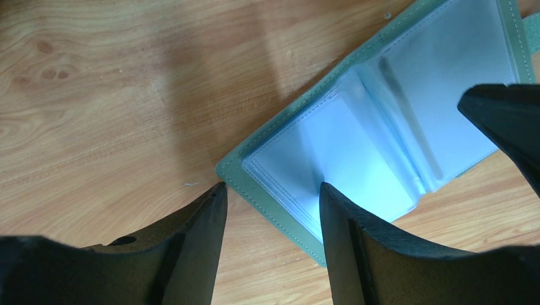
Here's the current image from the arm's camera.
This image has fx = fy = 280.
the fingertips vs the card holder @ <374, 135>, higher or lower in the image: lower
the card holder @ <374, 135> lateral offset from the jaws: 5cm right
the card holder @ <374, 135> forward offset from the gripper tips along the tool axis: 2cm
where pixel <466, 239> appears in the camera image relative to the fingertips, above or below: below
